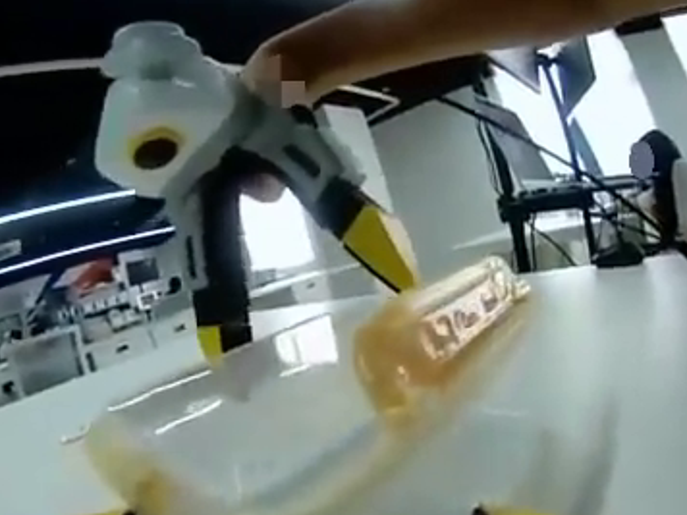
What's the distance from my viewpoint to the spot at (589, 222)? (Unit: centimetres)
138.0 centimetres.
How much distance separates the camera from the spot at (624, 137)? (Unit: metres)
3.030 metres.
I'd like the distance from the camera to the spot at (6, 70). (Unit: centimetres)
178.1 centimetres.
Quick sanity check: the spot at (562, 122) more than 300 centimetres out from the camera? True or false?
False.
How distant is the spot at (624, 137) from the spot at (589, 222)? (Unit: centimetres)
257.6 centimetres.
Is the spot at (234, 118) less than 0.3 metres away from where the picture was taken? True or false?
True.
